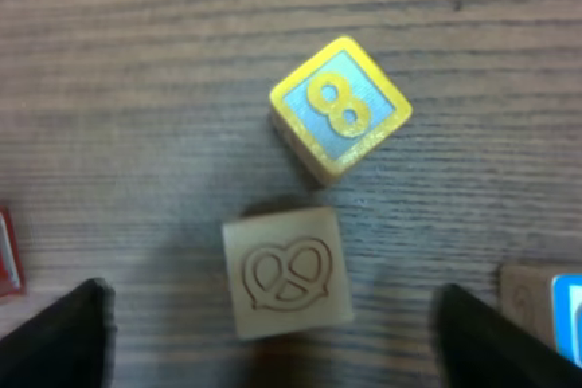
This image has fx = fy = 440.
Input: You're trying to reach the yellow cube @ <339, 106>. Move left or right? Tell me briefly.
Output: Right, judging by the image.
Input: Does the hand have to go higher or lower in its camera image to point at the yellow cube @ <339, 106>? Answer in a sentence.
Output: Shift up.
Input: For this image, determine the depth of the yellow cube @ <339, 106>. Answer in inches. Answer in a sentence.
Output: I'd estimate 4.6 in.
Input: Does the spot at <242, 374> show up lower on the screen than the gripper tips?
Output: Yes.
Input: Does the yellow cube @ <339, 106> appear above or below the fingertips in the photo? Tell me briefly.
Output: The yellow cube @ <339, 106> appears above the fingertips in the photo.
